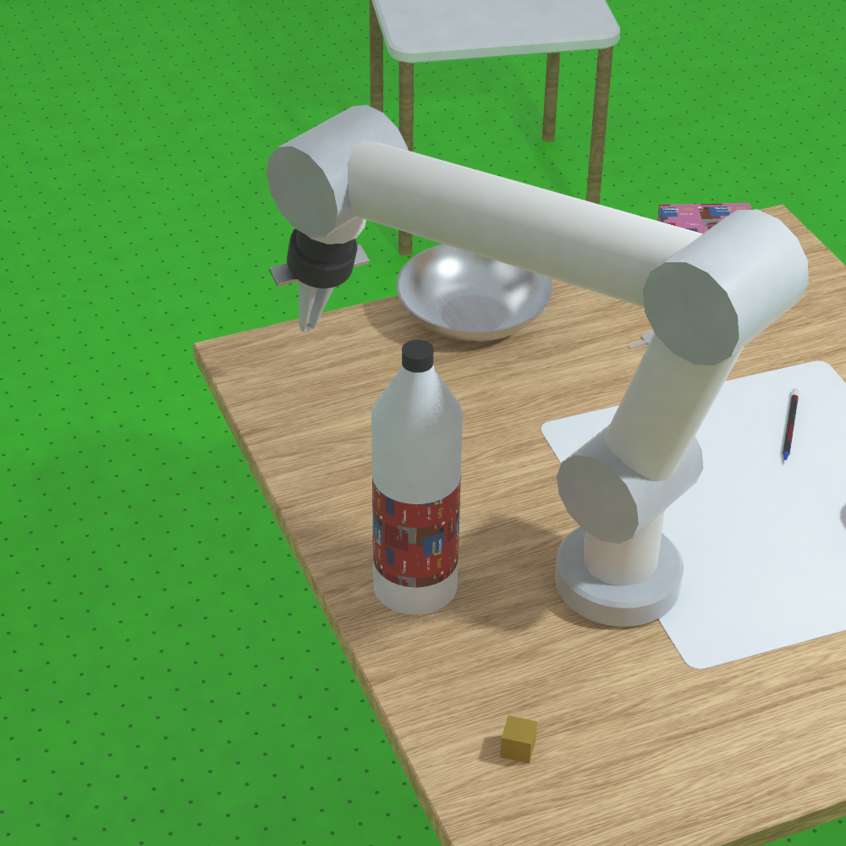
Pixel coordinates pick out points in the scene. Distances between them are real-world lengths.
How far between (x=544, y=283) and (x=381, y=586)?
54.6cm

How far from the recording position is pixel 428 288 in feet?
7.332

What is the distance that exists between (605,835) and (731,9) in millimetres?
3143

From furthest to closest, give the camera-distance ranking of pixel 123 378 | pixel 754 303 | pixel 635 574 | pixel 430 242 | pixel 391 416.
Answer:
pixel 430 242 → pixel 123 378 → pixel 635 574 → pixel 391 416 → pixel 754 303

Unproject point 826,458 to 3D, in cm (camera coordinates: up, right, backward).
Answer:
(-4.1, 45.7, -201.5)

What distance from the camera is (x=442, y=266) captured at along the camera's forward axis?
2.252m

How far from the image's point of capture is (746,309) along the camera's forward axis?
4.895 feet

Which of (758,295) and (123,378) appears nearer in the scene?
(758,295)

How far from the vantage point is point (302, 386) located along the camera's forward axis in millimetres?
2108

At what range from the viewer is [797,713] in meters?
1.730

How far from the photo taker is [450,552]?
70.54 inches

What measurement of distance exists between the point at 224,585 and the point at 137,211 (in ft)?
3.639

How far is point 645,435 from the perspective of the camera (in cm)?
166.2

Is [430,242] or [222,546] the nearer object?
[222,546]

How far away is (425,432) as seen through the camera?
65.90 inches

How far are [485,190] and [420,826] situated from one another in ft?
3.738

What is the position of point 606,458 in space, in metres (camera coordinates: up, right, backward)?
(-0.034, 0.176, -1.702)
